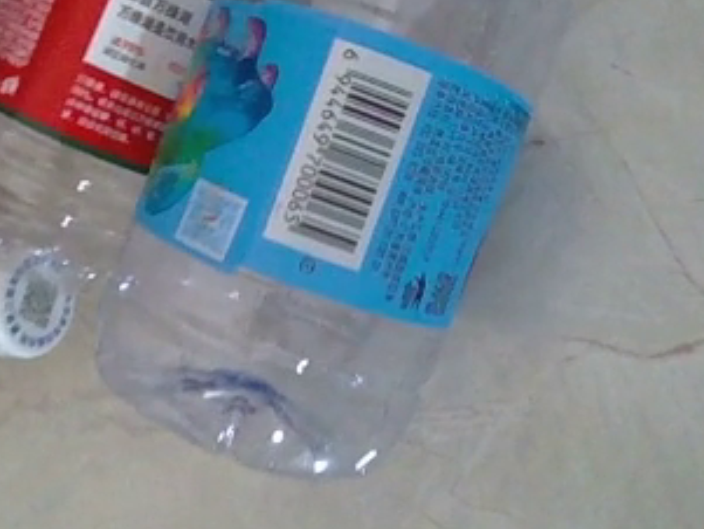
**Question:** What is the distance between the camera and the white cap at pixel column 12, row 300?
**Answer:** Its depth is about 22.0 centimetres.

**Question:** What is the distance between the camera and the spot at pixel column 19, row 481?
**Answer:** Its depth is about 26.9 centimetres.

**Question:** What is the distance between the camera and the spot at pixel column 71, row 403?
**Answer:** Its depth is about 26.3 centimetres.

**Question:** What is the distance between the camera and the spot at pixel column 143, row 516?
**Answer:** Its depth is about 24.9 centimetres.

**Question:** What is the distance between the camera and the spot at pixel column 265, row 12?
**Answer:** Its depth is about 16.5 centimetres.

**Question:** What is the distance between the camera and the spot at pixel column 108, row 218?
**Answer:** Its depth is about 20.9 centimetres.

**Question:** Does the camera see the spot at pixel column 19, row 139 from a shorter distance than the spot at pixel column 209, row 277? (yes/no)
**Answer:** no

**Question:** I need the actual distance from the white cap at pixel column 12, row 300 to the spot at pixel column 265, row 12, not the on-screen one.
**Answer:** Roughly 10.3 centimetres in a straight line.

